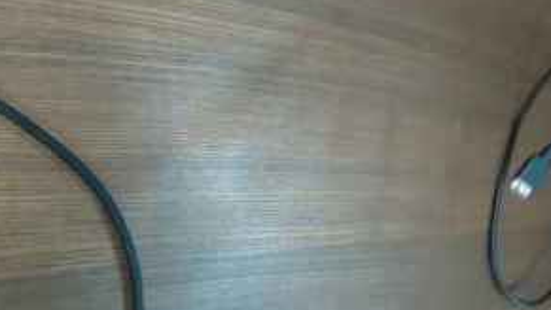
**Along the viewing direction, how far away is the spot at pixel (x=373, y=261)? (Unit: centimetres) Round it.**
49

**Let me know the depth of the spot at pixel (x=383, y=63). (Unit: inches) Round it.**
19

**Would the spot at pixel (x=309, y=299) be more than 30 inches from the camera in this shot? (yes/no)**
no

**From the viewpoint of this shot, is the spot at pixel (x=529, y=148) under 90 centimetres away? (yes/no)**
yes

